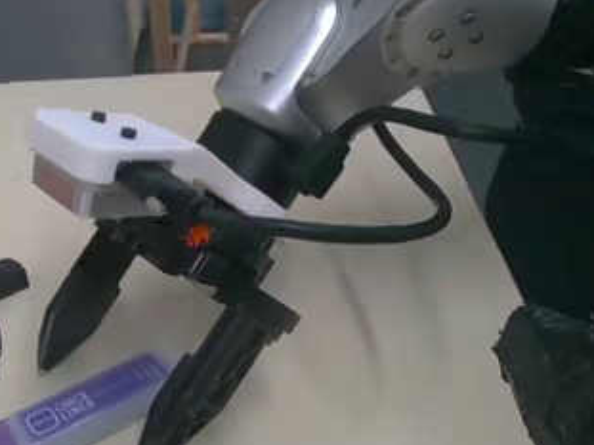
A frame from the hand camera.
<question>Let me know the depth of the highlighter at (41, 423). I need it in centimetres. Digits only.</question>
<answer>28.4</answer>
<question>Has the spot at pixel (253, 109) got more than 10 cm of space between it and the camera? (Y/N)</question>
<answer>Y</answer>
<question>Report the depth value at the spot at pixel (188, 212). I need it in centimetres. Digits only.</question>
<answer>25.7</answer>
<question>Which sits further from the lens, the spot at pixel (228, 92) or the spot at pixel (587, 379)?</question>
<answer>spot at pixel (228, 92)</answer>
<question>Give the depth of the spot at pixel (564, 421) relative to the camera. I need it in centimetres. Digits only.</question>
<answer>9.0</answer>
<question>At what distance from the camera does the spot at pixel (4, 285) appear (centimetres)? Digits only.</question>
<answer>35.4</answer>
<question>Distance of the spot at pixel (520, 350) from the lens (centimetres)? Digits only.</question>
<answer>10.1</answer>
<question>Any idea how far the spot at pixel (587, 379) is from the highlighter at (41, 423) (centimetres)? Digits only.</question>
<answer>24.7</answer>
